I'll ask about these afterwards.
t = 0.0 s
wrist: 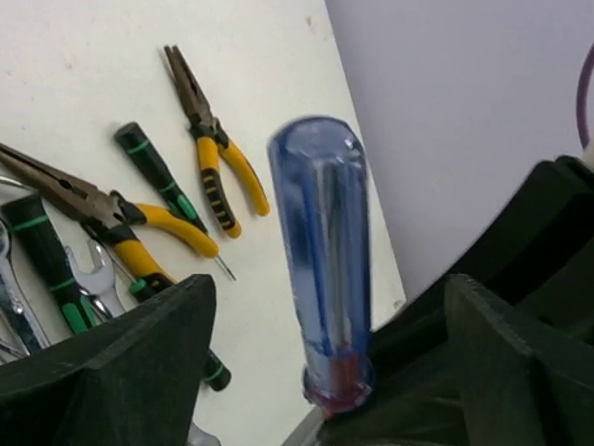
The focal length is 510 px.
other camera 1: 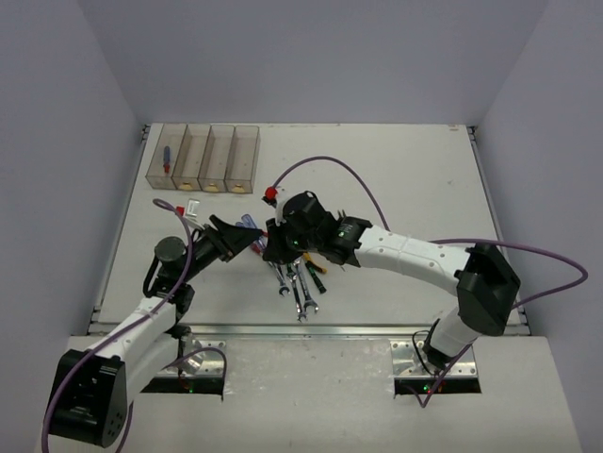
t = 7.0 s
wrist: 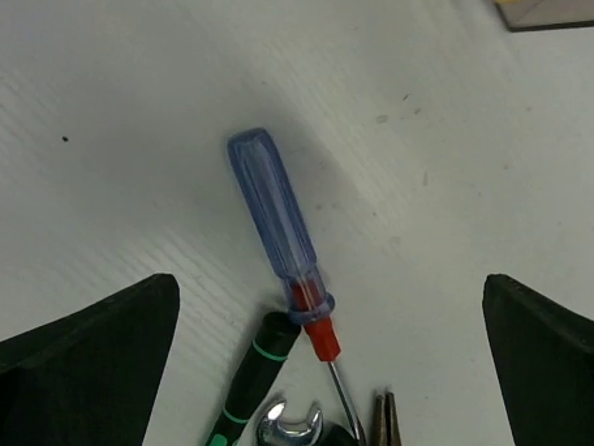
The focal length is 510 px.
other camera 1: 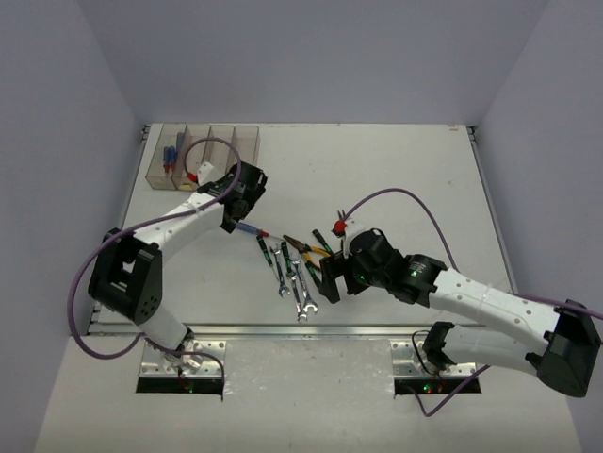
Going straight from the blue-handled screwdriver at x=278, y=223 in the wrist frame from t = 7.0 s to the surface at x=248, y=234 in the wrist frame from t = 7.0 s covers 20 mm.
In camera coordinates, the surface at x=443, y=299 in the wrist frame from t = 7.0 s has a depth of 248 mm.
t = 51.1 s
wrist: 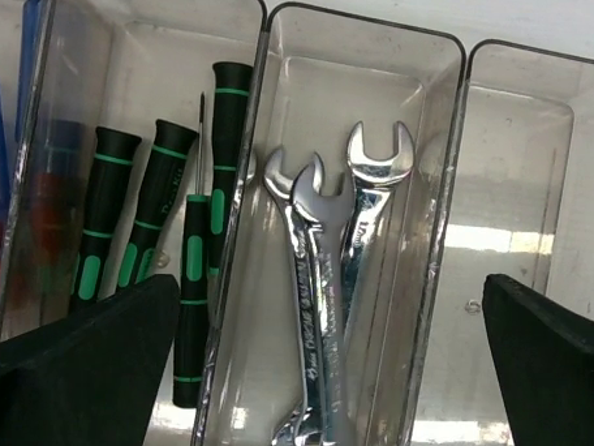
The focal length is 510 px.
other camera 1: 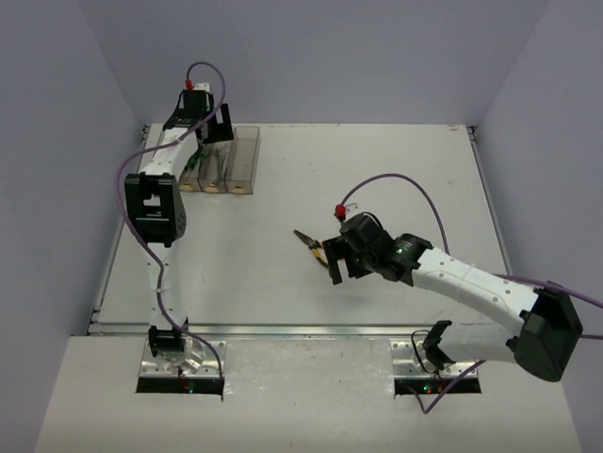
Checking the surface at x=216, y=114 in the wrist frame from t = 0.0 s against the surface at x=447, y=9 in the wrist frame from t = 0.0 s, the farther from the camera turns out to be the surface at x=447, y=9 in the wrist frame from t = 0.0 s.
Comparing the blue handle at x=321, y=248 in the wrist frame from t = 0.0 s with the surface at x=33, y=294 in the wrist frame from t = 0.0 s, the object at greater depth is the surface at x=33, y=294 in the wrist frame from t = 0.0 s.
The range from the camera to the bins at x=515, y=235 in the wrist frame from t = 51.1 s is 245 mm.
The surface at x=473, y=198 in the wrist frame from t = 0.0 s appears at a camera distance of 803 mm.
